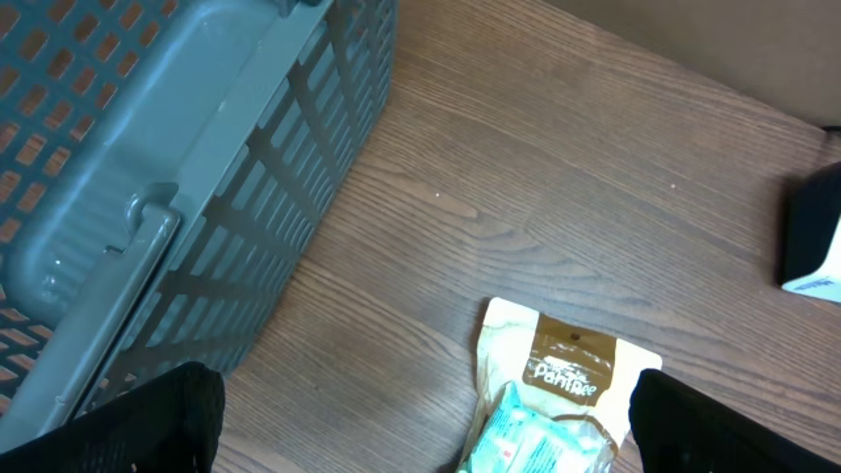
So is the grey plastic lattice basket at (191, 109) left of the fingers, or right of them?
Left.
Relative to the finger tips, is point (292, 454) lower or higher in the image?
Lower.
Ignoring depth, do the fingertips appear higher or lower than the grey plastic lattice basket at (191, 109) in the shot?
Lower.
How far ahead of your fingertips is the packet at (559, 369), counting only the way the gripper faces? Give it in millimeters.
196 millimeters.
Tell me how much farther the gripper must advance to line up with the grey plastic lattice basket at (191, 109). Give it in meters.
0.361 meters.
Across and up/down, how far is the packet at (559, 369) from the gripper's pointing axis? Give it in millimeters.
113 millimeters to the right, 179 millimeters down.
